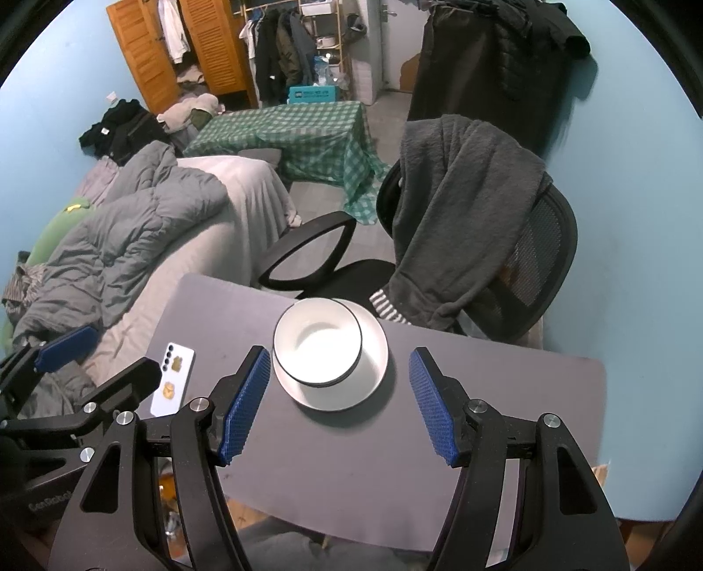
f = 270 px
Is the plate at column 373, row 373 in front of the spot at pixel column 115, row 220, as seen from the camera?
yes
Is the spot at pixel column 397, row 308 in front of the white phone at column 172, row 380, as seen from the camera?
no
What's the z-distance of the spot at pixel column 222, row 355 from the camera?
42.8 cm
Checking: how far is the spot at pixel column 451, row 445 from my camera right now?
7.1 cm
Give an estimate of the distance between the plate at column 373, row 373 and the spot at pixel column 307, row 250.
104.0 cm
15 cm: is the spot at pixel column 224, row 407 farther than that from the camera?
no
